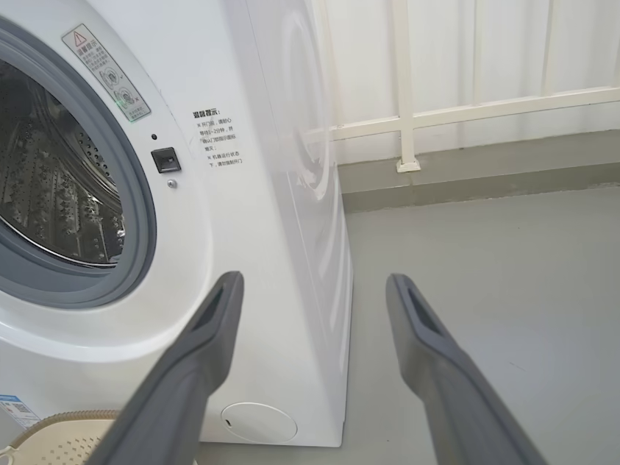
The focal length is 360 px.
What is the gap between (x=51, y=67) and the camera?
0.275 m

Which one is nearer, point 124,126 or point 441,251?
point 124,126

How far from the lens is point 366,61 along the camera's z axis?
3.014ft

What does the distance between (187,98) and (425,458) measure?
1.676 ft

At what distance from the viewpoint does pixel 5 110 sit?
538 mm

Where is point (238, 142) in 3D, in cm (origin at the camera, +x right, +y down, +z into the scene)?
(-5.5, -7.0, 27.6)

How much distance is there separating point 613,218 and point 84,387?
1.110 meters

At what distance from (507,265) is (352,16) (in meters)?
0.689

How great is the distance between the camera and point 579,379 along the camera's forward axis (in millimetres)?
526

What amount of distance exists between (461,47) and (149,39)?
0.903 m

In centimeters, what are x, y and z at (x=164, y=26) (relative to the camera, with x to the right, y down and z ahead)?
(-9.9, -14.1, 23.7)

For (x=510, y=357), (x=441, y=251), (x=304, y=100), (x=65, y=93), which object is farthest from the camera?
(x=441, y=251)

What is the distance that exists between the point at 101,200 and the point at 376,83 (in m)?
0.720

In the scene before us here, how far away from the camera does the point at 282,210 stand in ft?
1.036

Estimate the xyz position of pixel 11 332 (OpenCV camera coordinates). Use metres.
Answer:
(-0.401, 0.136, 0.466)

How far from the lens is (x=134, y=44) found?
9.69 inches

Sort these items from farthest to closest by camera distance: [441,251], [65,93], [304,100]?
[441,251] > [304,100] > [65,93]

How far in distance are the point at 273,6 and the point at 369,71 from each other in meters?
0.673

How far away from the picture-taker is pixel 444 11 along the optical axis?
2.860ft

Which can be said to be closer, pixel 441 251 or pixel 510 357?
pixel 510 357

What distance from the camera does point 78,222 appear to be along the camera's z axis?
0.608 metres

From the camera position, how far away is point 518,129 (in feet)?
3.393

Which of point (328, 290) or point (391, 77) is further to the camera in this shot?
point (391, 77)
